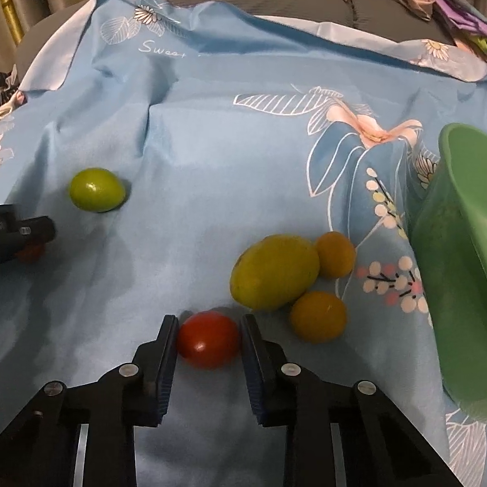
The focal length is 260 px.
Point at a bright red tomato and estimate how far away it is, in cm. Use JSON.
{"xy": [208, 339], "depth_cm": 10.2}
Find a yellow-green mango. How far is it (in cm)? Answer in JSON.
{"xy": [273, 278], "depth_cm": 10.9}
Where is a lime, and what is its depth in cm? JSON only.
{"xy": [96, 195], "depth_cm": 16.2}
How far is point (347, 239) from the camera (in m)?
0.12
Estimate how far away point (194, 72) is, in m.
0.29
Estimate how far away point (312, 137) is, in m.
0.18
